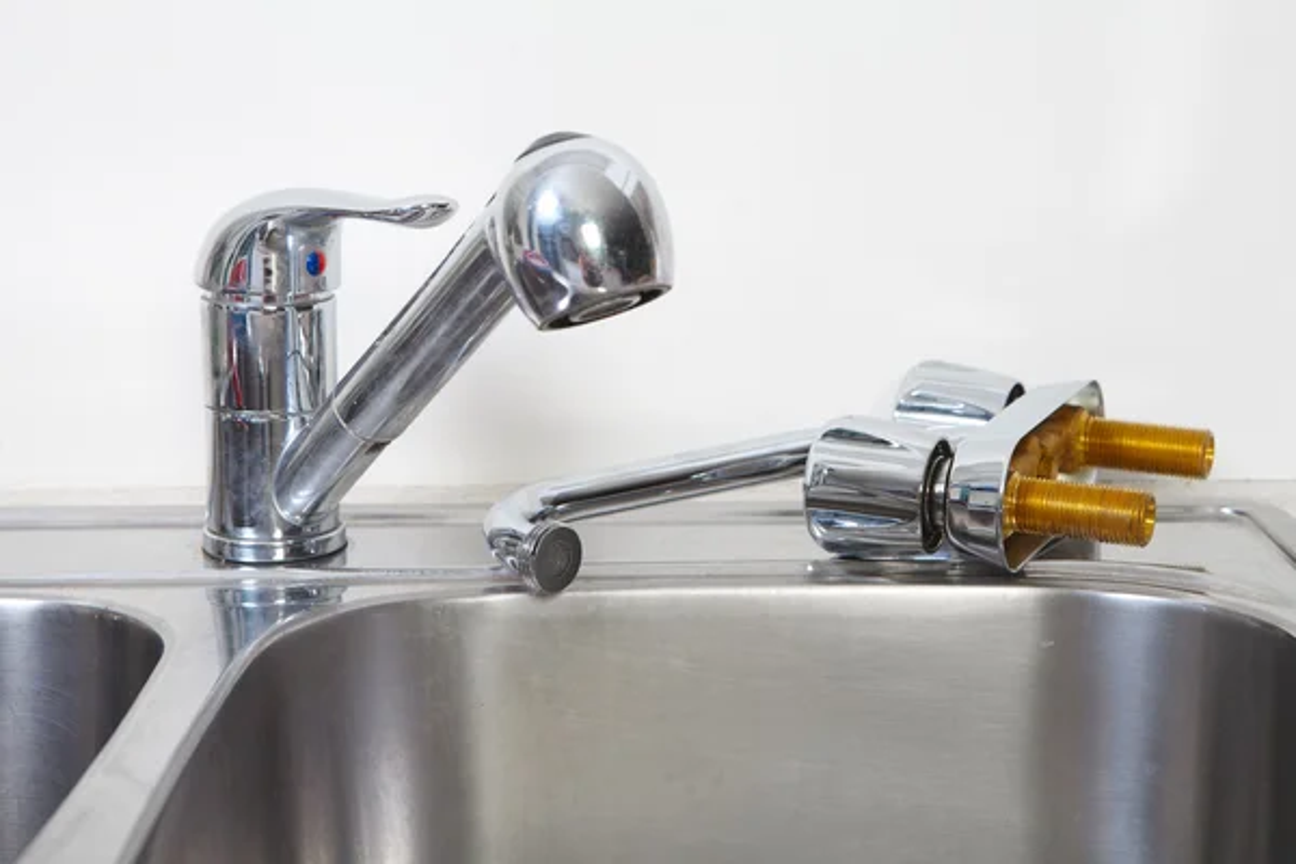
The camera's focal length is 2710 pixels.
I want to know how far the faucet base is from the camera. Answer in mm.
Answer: 1009
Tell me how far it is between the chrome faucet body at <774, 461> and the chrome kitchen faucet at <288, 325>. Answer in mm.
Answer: 184
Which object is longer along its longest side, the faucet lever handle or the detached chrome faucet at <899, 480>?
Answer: detached chrome faucet
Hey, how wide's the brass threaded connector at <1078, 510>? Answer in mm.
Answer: 19
